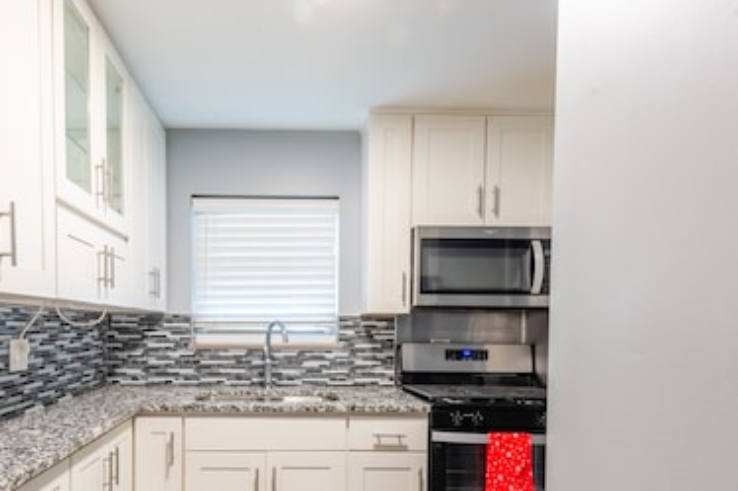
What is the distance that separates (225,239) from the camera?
304 cm

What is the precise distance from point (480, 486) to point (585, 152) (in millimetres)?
1906

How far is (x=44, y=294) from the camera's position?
4.41 feet

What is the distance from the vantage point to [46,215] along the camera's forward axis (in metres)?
1.40

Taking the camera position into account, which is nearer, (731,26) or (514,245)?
(731,26)

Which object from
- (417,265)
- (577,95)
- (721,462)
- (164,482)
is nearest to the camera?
(721,462)

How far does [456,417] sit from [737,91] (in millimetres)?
1997

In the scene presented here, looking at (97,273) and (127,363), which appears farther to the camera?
(127,363)

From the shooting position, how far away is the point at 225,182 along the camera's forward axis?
3.04m

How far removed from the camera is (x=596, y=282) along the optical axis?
0.87 meters

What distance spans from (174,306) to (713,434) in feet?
9.07

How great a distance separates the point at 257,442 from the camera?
2274mm

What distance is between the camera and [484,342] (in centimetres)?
311

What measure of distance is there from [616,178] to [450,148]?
2.13 m

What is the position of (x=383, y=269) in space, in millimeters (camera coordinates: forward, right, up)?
(2827, 58, -141)

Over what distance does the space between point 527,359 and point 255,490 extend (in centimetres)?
172

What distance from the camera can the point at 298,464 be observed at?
90.4 inches

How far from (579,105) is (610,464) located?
0.57m

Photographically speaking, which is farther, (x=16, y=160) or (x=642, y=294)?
(x=16, y=160)

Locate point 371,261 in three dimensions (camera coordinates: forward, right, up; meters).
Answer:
(2.81, 0.00, -0.10)

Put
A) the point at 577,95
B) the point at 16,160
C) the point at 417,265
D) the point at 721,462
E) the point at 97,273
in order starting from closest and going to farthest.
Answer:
the point at 721,462
the point at 577,95
the point at 16,160
the point at 97,273
the point at 417,265

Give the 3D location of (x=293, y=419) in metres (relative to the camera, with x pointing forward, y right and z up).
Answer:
(2.32, -0.36, -0.81)

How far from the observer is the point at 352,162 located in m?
3.20
